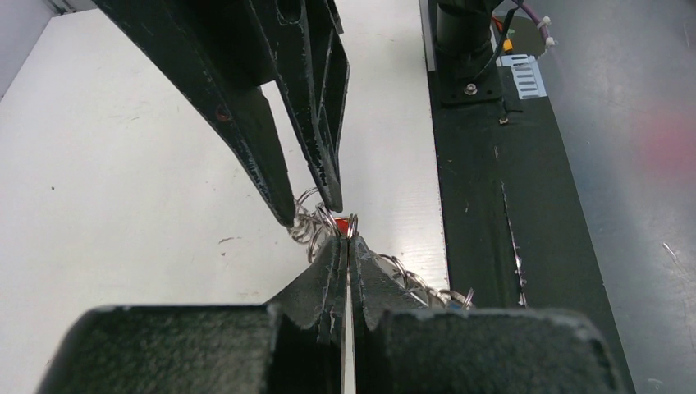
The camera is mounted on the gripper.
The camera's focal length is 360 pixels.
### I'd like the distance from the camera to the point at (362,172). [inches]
15.6 inches

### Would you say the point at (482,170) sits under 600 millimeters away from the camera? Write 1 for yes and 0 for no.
1

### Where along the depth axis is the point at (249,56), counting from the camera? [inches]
6.3 inches

